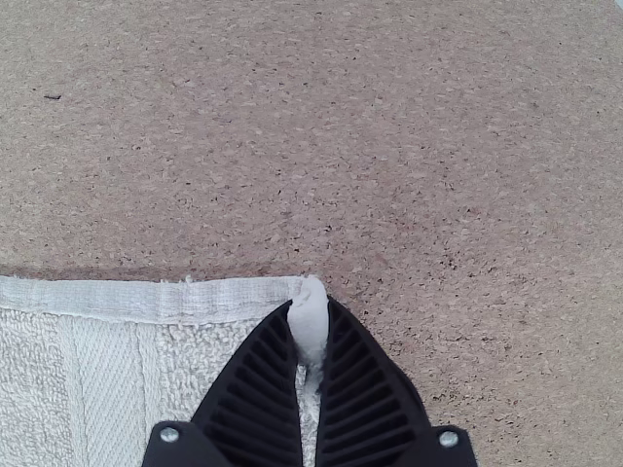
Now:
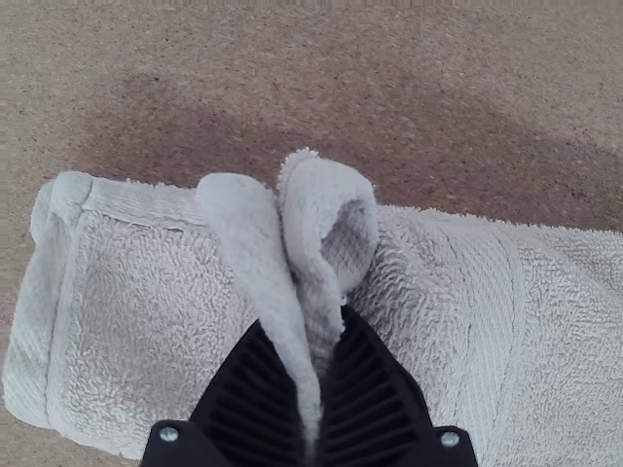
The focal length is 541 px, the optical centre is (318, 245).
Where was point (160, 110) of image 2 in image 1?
out of view
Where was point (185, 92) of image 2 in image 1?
out of view
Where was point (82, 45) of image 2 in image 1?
out of view
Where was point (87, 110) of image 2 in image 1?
out of view
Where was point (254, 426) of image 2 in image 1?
on the gripper
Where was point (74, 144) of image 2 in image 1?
out of view
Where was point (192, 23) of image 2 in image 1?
out of view
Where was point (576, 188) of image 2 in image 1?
hidden
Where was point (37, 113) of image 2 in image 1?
out of view
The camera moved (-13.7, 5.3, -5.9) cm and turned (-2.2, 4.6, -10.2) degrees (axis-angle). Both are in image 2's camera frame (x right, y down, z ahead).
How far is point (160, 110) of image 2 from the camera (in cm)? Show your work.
Match in image 1: out of view, so can't triangulate
Estimated depth ≈ 16.7 cm
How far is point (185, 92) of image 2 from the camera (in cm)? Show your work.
Match in image 1: out of view, so can't triangulate
Estimated depth ≈ 16.8 cm
